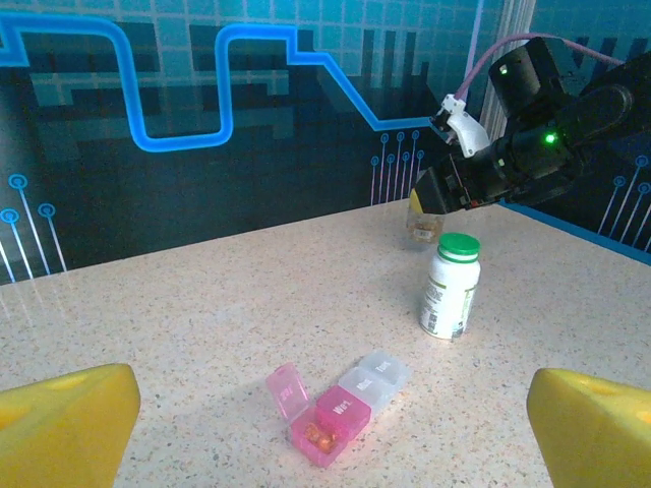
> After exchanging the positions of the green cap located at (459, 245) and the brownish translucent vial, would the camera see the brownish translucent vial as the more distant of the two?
no
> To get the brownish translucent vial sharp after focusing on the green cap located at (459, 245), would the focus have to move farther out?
yes
